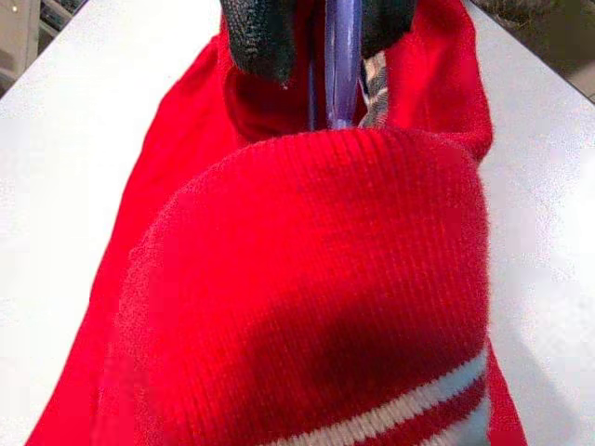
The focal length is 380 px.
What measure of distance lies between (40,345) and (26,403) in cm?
5.2

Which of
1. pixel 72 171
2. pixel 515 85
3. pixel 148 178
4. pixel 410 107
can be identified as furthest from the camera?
pixel 72 171

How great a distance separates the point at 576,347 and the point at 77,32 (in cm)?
70.5

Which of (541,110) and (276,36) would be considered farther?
(541,110)

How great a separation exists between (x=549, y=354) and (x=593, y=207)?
6.8 cm

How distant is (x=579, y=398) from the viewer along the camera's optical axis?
151 mm

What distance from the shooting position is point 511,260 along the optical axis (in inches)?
6.94

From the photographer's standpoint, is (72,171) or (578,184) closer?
(578,184)

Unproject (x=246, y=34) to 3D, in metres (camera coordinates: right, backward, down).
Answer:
(-0.009, -0.067, -0.034)

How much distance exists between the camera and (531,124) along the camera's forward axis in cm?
18.9

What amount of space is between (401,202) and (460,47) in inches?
2.94

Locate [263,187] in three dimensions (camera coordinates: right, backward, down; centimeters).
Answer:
(-0.5, -5.2, -0.5)

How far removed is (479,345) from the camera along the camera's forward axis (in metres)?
0.056

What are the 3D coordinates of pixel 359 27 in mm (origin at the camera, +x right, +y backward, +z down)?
(11, -70, -37)

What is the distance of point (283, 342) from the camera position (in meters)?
0.050

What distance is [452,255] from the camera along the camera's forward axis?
2.08 inches

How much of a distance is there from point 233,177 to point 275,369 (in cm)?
2.7

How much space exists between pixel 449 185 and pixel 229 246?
33 mm

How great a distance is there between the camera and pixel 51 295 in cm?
38.6

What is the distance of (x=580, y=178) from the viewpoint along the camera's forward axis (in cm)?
17.1

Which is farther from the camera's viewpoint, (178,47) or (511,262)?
(178,47)

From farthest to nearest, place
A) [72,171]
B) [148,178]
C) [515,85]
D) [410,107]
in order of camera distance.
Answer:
[72,171], [148,178], [515,85], [410,107]

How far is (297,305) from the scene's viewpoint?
50 millimetres
